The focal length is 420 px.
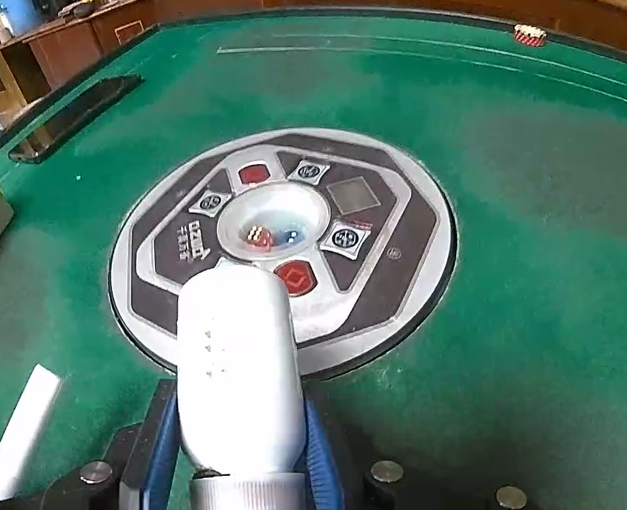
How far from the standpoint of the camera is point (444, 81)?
0.33 metres

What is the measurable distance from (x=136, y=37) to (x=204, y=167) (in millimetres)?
442

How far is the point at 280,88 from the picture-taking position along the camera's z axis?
35.3 centimetres

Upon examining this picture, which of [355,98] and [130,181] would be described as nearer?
[130,181]

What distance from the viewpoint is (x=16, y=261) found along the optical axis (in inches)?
9.35

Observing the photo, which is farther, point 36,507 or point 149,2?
point 149,2

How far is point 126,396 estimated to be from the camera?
0.16 meters

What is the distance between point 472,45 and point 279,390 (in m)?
0.43

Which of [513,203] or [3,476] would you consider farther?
[513,203]

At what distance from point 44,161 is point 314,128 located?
0.26m

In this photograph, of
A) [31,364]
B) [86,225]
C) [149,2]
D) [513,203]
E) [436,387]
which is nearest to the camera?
[436,387]

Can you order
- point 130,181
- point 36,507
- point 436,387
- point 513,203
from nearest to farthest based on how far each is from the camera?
point 36,507 → point 436,387 → point 513,203 → point 130,181

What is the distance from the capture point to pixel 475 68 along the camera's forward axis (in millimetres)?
352

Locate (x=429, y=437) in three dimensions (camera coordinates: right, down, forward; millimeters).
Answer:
(46, 66, 143)

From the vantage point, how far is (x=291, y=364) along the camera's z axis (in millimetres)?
108

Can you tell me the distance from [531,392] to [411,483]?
102 mm

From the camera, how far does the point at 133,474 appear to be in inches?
2.79

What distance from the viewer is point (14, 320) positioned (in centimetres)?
20.0

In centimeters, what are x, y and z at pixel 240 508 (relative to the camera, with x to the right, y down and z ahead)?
(-1.4, 5.6, 8.0)

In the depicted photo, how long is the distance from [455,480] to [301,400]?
0.249ft

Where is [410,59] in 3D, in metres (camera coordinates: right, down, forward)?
(0.100, -0.189, 0.372)

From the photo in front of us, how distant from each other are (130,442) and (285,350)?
0.153 ft

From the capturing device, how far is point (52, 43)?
125.5 cm
